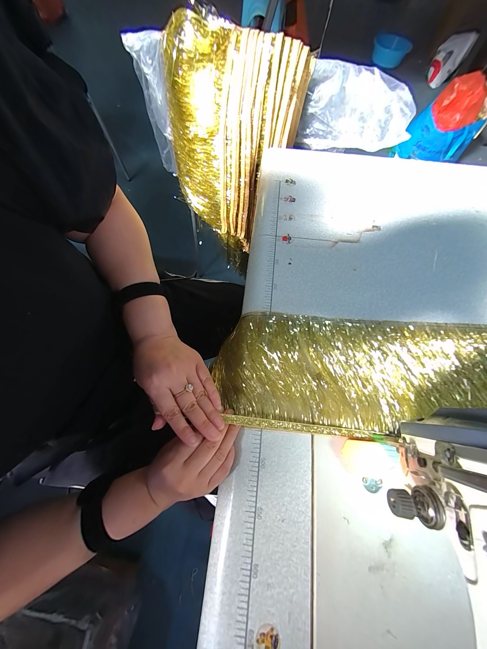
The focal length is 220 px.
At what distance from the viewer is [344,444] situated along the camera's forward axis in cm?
27.3

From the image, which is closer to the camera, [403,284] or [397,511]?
[397,511]

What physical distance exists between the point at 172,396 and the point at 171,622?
1.036 meters

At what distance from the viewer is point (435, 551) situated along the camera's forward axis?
0.239 m

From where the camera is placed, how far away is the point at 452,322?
1.127 feet

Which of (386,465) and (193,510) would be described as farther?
(193,510)

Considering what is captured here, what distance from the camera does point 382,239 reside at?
40.0 cm

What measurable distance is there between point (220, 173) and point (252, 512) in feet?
2.213

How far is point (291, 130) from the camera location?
506mm

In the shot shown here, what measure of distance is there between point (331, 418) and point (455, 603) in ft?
0.678

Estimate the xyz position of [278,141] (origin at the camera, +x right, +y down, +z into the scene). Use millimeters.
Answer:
(77, -410, 482)

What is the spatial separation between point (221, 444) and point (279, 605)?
16.6cm

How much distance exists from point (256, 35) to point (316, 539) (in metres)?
0.780

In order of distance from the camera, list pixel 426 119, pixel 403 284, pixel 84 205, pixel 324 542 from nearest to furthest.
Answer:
pixel 84 205, pixel 324 542, pixel 403 284, pixel 426 119

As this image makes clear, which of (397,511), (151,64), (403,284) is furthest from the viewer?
(151,64)

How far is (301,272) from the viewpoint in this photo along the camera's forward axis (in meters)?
0.372

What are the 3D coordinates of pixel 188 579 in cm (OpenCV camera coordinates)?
(-19.6, 90.5, 76.4)

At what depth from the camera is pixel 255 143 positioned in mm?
485

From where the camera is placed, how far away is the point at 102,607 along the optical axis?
562mm

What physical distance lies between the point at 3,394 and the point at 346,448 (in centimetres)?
48.5

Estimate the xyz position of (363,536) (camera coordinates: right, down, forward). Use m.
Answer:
(0.138, 0.243, 0.247)

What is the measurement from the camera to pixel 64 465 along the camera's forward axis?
1.166 ft

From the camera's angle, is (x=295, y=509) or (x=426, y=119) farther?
(x=426, y=119)
